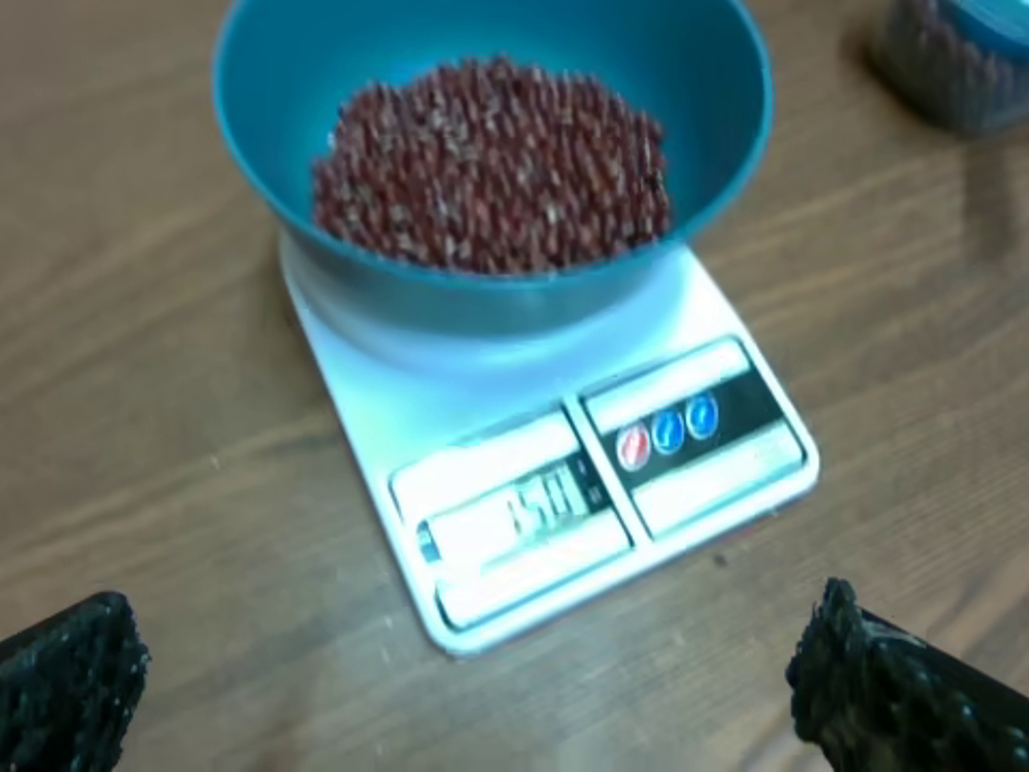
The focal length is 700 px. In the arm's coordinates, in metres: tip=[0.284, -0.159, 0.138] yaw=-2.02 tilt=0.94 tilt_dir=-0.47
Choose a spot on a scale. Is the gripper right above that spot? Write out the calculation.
Scale: at (736, 464)
Where the gripper would land: (465, 702)
Error right in the image: about 0.094 m
Error up in the image: about 0.076 m
Image right, in the arm's axes = (cos(yaw), sin(yaw)) = (cos(-2.02), sin(-2.02)) = (-0.434, -0.901)
Image up, in the arm's axes = (-sin(yaw), cos(yaw)) = (0.901, -0.434)
Move = error right * image right + error up * image up = 0.094 * (-0.434, -0.901) + 0.076 * (0.901, -0.434) = (0.028, -0.118) m
New position = tip + move = (0.284, -0.159) + (0.028, -0.118) = (0.312, -0.277) m
Distance to move = sqrt(0.028^2 + (-0.118)^2) = 0.121 m
Lined up (within 0.02 m)? 0.121 >= 0.02, so no
